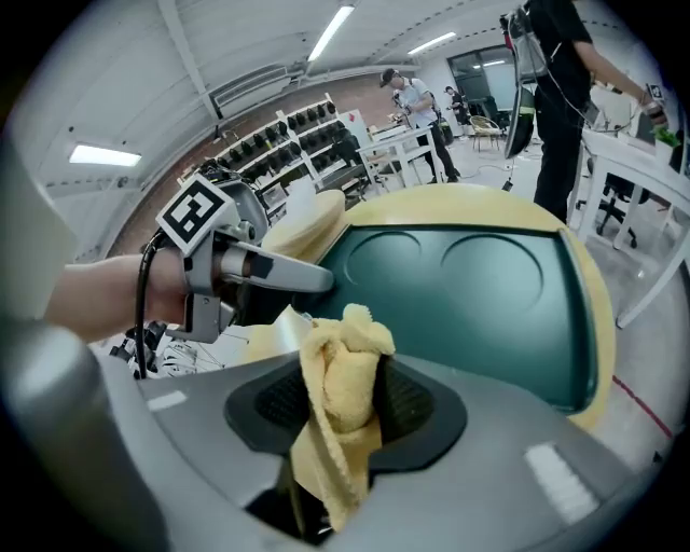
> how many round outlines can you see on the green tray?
there are two round outlines on the tray.
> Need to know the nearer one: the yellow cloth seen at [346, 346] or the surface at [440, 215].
The yellow cloth seen at [346, 346]
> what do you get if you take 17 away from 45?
45 minus 17 is 28.
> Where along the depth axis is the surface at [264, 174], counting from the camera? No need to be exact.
2494 mm
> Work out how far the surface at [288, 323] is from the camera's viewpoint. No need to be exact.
264 mm
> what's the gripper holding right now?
it's holding a yellow cloth.
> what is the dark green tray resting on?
the dark green tray is on a round, light yellowish table.
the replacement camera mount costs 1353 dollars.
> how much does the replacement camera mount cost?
it costs 1353 dollars.
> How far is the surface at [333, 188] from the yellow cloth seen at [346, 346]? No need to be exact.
1589 mm
